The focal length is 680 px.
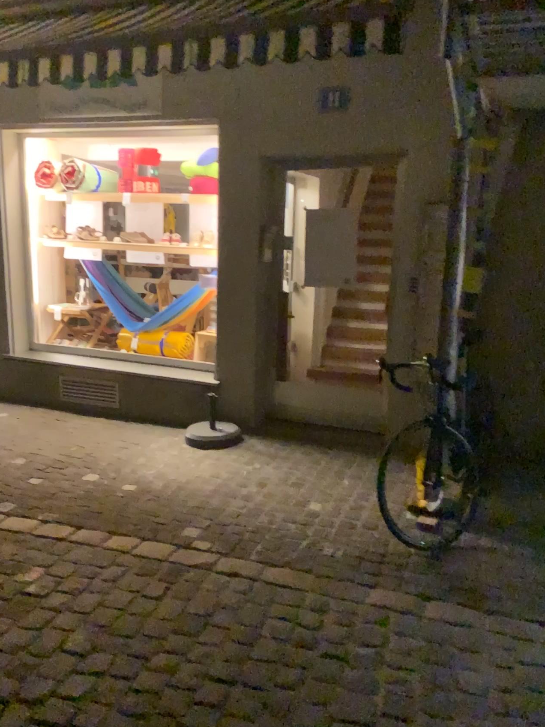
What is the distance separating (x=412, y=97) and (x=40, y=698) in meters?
3.98

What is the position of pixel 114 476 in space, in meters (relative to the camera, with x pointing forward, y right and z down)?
(4.47, -1.04, 0.74)

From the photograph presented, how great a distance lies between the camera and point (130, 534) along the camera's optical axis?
3682 millimetres

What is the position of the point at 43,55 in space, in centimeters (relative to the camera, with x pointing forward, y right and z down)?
(405, -137, -184)

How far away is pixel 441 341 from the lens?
446 centimetres

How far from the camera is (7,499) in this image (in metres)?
4.12

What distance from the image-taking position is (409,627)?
290 cm

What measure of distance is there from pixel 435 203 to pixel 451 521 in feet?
6.75

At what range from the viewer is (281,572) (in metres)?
3.32

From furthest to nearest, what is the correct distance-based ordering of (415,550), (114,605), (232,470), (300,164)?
(300,164)
(232,470)
(415,550)
(114,605)

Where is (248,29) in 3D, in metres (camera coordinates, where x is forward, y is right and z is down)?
(3.61, -0.13, -1.77)

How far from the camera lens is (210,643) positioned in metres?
2.75

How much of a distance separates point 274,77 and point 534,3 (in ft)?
6.97

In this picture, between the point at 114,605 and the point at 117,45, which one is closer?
the point at 114,605

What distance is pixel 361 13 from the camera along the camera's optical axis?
331 centimetres

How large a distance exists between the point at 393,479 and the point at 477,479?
0.59 meters

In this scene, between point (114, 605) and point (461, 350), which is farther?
point (461, 350)

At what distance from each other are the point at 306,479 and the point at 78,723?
7.66ft

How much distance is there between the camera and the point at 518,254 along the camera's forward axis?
4.44m

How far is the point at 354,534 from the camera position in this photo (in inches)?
146

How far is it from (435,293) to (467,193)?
68 cm

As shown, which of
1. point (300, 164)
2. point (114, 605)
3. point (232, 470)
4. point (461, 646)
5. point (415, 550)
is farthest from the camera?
point (300, 164)

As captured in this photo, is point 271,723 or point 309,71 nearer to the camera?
point 271,723
